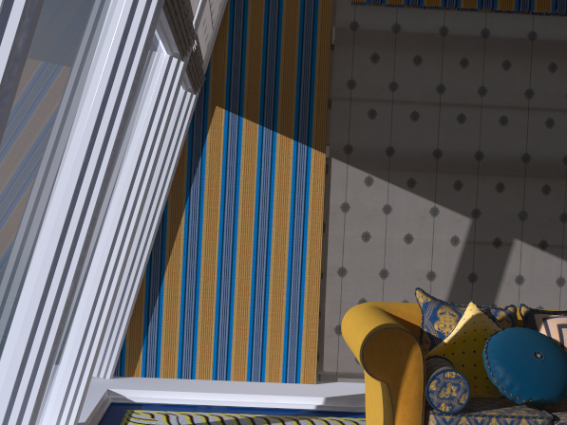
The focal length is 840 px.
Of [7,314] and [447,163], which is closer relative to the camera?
[447,163]

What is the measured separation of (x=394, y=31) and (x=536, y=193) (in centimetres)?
159

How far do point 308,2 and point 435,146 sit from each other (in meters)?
1.41

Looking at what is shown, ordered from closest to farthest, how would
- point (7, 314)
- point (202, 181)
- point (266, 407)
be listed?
point (266, 407) < point (202, 181) < point (7, 314)

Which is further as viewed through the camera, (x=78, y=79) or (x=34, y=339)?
(x=78, y=79)

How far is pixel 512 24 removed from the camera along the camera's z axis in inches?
246

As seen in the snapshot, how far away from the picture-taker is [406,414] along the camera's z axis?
408 cm

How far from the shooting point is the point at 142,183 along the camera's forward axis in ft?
15.0

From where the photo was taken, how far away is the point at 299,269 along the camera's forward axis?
20.2 feet

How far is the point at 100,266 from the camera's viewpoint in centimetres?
454

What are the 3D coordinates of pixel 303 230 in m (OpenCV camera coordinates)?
(0.14, 0.14, 6.14)

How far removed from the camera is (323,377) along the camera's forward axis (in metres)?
6.28

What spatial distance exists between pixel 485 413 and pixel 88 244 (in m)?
2.17

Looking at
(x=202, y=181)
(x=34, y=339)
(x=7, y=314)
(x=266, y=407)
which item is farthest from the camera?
(x=7, y=314)

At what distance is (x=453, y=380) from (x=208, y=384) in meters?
2.37

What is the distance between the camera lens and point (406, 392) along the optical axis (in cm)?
407

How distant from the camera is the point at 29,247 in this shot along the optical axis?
21380 mm

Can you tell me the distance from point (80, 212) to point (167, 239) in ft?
9.98

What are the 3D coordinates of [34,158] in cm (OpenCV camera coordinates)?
(-644, -139, 2166)

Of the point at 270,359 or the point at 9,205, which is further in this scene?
the point at 9,205

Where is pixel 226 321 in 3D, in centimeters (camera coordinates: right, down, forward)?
(-42, 79, 612)

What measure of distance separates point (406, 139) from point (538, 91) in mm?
1035

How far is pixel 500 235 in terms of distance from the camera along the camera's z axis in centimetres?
626
